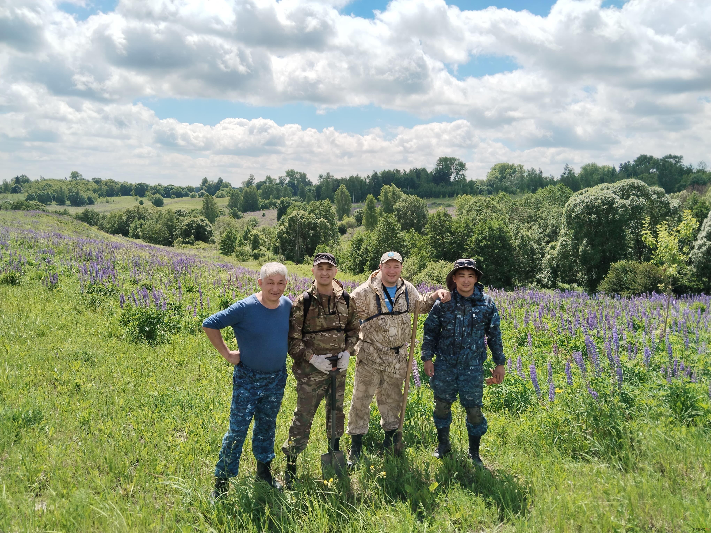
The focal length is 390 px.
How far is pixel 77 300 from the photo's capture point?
35.1 ft

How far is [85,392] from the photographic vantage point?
19.0ft

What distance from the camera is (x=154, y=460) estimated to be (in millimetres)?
4352

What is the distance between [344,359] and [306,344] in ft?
1.45

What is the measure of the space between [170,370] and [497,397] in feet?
18.3

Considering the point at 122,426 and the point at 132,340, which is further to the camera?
the point at 132,340

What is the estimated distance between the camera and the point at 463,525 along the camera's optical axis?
3.48 m

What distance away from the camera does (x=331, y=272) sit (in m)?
4.16

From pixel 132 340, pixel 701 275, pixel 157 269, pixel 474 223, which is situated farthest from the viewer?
pixel 474 223

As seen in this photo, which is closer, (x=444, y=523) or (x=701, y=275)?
(x=444, y=523)

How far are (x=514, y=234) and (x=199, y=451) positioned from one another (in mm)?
47826

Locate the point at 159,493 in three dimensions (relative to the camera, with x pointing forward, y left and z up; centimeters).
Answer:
(397, 198, -230)

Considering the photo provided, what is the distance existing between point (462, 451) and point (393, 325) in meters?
1.73

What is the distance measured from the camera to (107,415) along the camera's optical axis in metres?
5.18

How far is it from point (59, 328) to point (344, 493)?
793 cm

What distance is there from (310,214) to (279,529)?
59175mm

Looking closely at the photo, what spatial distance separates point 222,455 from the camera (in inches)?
154

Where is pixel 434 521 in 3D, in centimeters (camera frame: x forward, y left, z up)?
(361, -72, -235)

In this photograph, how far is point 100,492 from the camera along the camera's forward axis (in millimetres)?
3869

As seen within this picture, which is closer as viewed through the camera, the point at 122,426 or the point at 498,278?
the point at 122,426

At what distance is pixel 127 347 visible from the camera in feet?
26.1

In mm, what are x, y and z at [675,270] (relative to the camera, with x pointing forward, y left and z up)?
(8227, -6714, -86)

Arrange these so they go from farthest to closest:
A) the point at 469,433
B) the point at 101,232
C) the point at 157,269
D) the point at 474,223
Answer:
1. the point at 474,223
2. the point at 101,232
3. the point at 157,269
4. the point at 469,433
